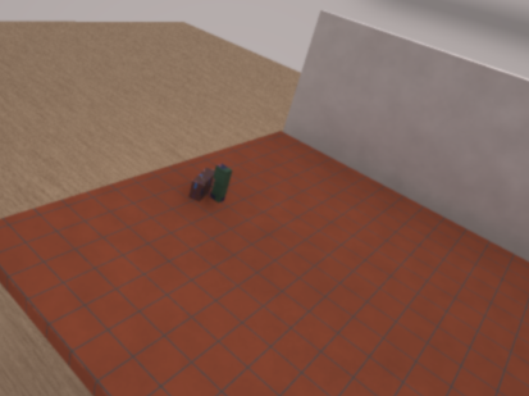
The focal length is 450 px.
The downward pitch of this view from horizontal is 30°.
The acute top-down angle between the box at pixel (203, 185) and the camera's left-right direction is 73°.
